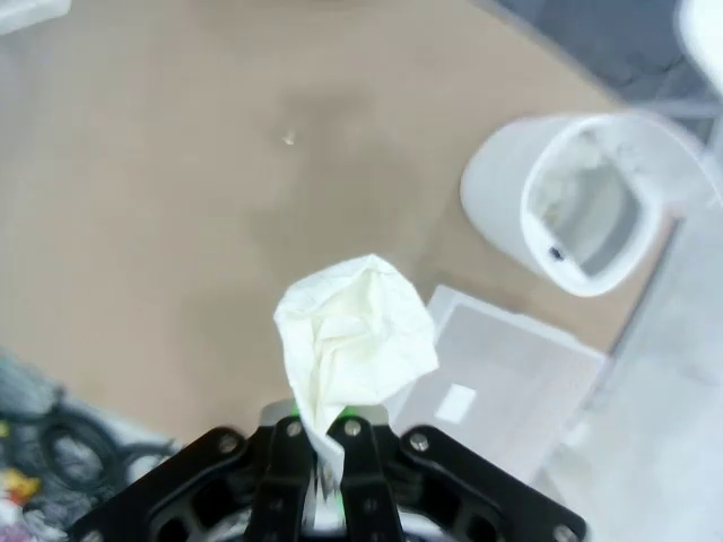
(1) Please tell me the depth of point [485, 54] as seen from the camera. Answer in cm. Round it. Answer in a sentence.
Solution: I'd say 35 cm.
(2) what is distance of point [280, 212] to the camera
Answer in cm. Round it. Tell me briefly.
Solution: Somewhere near 38 cm.
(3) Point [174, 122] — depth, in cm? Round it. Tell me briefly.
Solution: Close to 34 cm.
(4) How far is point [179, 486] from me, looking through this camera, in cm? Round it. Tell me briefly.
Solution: 8 cm, roughly.
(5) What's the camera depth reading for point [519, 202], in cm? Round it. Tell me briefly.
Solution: Roughly 27 cm from the viewpoint.
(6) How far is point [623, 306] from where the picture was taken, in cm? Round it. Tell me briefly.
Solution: Estimated at 46 cm.
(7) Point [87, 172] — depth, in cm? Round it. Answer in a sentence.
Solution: It's roughly 35 cm from the lens.
